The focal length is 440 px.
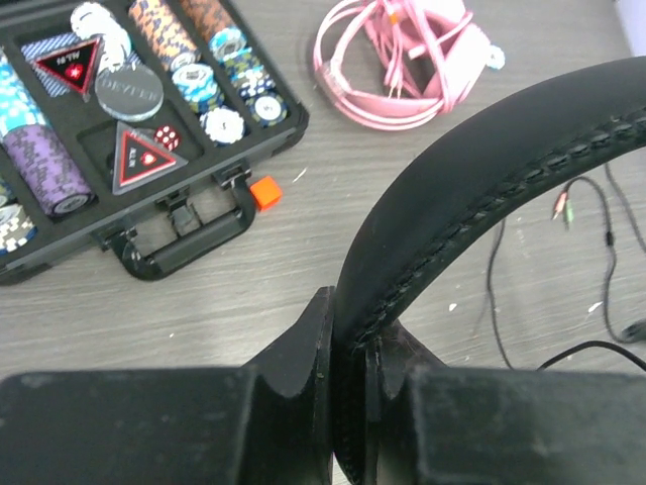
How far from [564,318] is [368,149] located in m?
0.348

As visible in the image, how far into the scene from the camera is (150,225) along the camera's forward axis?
45.1cm

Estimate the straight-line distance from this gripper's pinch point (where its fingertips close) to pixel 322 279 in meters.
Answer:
0.338

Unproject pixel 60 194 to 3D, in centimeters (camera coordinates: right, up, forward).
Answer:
(-21.4, 3.9, 37.2)

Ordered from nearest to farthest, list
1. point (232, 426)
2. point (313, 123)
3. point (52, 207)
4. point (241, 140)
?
point (232, 426) < point (52, 207) < point (241, 140) < point (313, 123)

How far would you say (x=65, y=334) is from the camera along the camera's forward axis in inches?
16.04

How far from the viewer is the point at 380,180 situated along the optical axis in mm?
540

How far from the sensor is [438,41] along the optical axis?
0.504 metres

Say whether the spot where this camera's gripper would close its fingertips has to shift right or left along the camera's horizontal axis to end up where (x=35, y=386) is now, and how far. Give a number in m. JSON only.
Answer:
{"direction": "left", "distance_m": 0.031}

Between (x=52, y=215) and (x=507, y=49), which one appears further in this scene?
(x=507, y=49)

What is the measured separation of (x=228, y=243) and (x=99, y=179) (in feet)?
0.436

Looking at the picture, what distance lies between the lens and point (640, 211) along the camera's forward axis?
25.95 inches

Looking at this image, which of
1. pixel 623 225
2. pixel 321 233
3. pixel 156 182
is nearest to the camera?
pixel 156 182

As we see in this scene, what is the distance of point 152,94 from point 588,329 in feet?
1.986

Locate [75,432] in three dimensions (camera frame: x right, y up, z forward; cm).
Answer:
(-1.8, -1.4, 3.3)

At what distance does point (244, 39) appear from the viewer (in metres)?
0.471

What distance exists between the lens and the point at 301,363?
0.084 m

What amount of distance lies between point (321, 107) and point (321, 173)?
0.089 metres

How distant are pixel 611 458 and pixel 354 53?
24.18 inches

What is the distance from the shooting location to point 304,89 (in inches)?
21.43

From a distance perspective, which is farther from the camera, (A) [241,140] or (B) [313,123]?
(B) [313,123]

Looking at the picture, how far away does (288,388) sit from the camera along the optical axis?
0.069 m

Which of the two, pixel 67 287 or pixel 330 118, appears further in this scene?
pixel 330 118

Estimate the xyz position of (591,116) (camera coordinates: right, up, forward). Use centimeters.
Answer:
(4.5, 2.1, 7.0)

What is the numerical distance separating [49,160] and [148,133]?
0.281ft

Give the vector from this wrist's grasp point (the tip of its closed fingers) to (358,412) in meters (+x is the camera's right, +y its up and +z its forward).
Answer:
(-0.001, -0.019, -0.052)

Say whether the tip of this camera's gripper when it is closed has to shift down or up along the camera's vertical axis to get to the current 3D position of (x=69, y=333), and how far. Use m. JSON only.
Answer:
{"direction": "down", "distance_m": 0.064}
